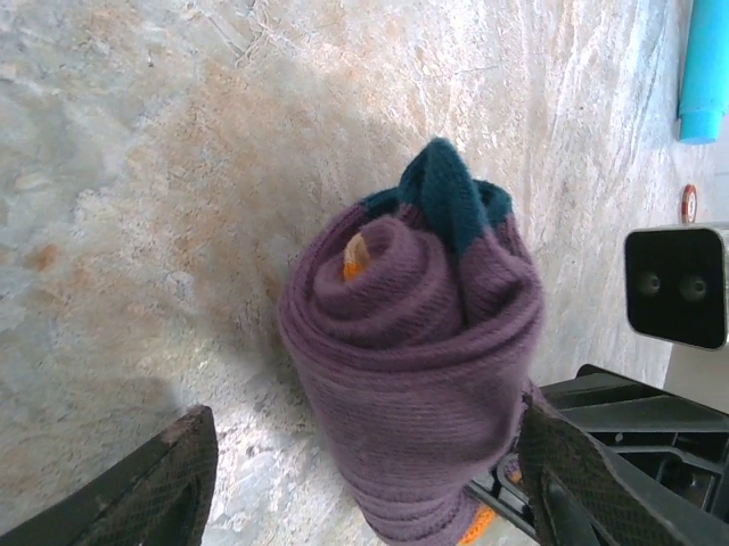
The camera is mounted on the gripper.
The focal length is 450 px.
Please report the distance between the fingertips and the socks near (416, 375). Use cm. 2.0 centimeters.
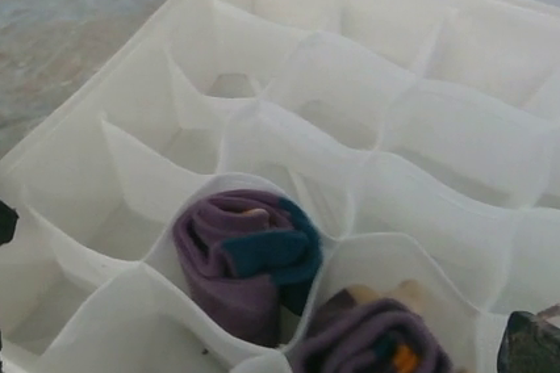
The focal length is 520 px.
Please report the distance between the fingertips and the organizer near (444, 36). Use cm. 31.8 centimeters.
